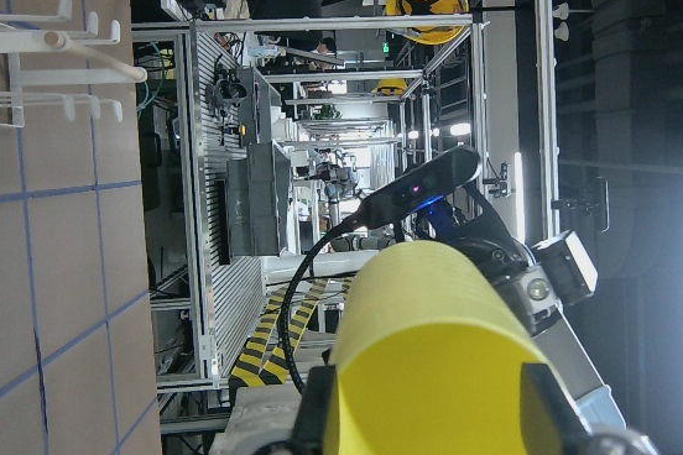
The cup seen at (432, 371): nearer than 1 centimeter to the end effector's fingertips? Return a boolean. false
